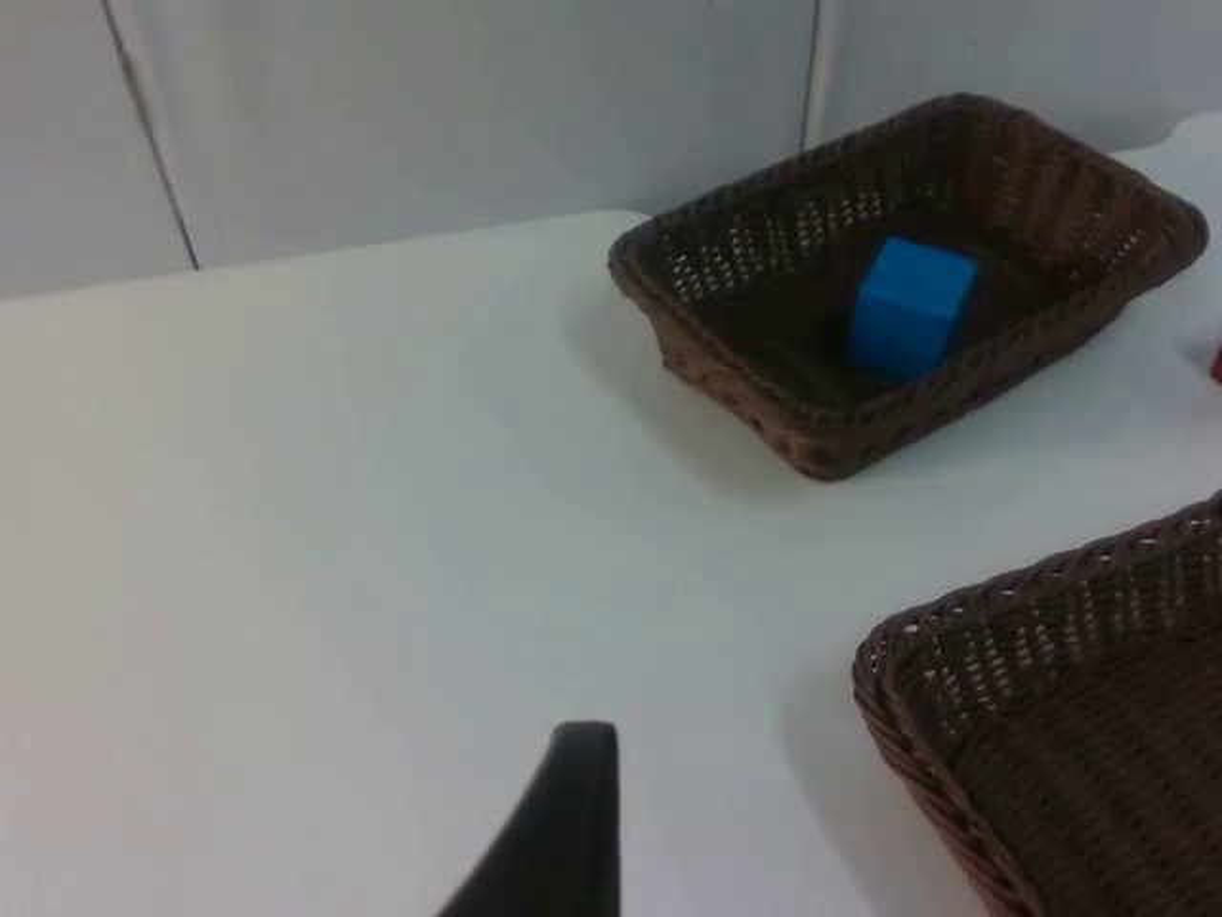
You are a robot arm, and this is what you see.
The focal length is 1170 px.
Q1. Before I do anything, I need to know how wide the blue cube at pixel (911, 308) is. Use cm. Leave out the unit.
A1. 5.1

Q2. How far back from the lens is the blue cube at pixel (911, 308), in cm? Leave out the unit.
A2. 59.1

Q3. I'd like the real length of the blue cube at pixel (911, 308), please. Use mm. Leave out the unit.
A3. 72

